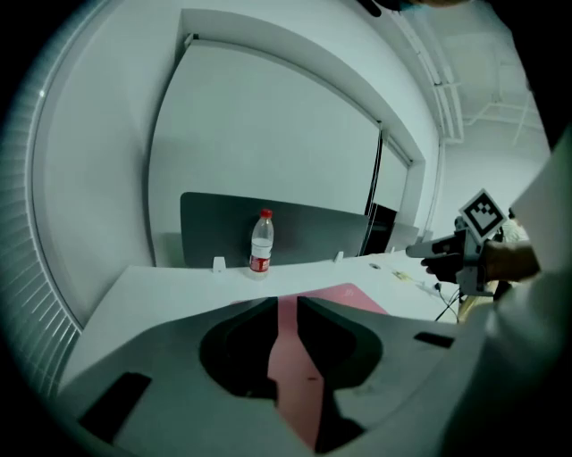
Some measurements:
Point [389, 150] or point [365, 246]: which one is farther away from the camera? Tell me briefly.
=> Probably point [365, 246].
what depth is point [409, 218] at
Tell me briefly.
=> 1.200 meters.
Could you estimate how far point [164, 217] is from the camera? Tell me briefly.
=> It's about 0.433 meters away.
